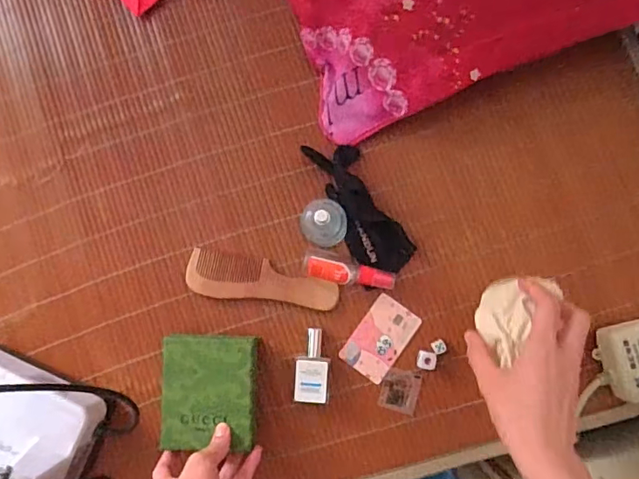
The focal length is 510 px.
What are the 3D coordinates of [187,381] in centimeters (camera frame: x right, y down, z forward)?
(-14.0, 15.0, 54.3)

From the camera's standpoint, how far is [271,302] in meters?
0.58

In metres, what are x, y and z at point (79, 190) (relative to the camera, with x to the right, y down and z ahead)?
(-0.287, -0.058, 0.612)

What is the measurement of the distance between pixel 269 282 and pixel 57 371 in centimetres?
27.2

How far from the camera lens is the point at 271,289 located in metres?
0.58

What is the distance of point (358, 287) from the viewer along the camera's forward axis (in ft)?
1.89

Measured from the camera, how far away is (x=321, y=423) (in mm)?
563

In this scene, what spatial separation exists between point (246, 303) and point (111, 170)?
9.10 inches

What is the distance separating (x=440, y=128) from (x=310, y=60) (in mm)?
170

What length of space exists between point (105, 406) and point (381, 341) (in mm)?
309

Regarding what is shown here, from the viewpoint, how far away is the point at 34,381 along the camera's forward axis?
21.20 inches

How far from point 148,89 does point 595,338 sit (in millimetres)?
586

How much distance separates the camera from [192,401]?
1.771 ft

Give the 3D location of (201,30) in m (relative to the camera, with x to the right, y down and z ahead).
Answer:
(-0.144, -0.255, 0.624)

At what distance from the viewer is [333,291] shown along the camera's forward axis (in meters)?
0.57

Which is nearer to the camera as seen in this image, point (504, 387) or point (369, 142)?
point (504, 387)

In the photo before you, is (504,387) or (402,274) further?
(402,274)

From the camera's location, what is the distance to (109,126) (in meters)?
0.62

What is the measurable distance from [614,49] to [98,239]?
643 mm

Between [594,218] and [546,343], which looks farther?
[594,218]

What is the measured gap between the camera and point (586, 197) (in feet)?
1.90
